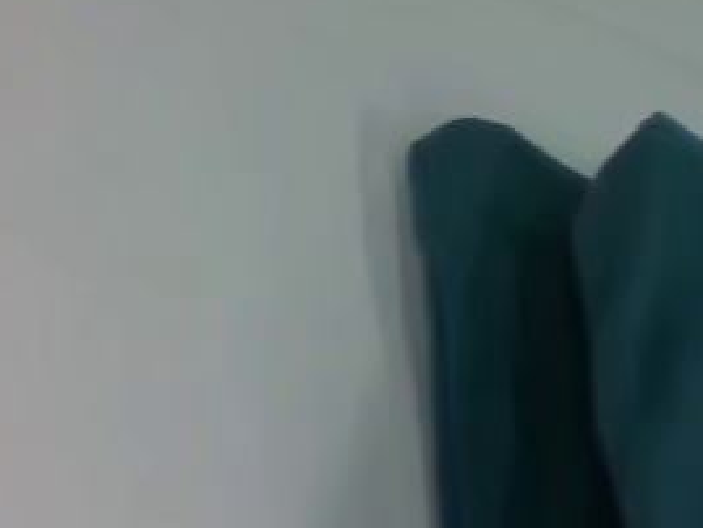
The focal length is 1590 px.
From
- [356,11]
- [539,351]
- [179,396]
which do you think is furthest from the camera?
[356,11]

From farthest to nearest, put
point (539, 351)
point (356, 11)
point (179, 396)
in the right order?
point (356, 11)
point (539, 351)
point (179, 396)

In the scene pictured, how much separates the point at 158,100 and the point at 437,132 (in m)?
0.058

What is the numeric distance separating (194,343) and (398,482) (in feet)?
0.129

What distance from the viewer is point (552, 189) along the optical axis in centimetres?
32.0

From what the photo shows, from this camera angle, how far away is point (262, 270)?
27.2 cm

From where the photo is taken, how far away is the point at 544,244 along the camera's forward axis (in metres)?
0.309

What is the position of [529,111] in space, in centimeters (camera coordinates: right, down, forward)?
(3.8, -3.3, 33.6)

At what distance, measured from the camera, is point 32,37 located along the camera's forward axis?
28.3 centimetres

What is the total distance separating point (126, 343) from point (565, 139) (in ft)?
0.405

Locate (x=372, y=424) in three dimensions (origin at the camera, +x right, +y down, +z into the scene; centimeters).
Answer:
(0.3, 2.6, 26.1)

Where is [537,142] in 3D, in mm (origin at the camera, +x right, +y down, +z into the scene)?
(39, -25, 330)

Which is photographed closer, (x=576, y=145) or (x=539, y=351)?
(x=539, y=351)

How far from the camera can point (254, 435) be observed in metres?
0.250

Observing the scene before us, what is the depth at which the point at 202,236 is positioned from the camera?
0.888 ft

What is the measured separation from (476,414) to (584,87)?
10.9cm

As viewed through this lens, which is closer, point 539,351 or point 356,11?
point 539,351

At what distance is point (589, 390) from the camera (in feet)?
0.931

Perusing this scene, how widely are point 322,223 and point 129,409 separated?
0.060 metres

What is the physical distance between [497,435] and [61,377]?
7.4 cm

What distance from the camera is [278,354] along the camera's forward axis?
26.2cm

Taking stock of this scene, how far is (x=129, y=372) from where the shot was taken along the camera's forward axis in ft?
0.808
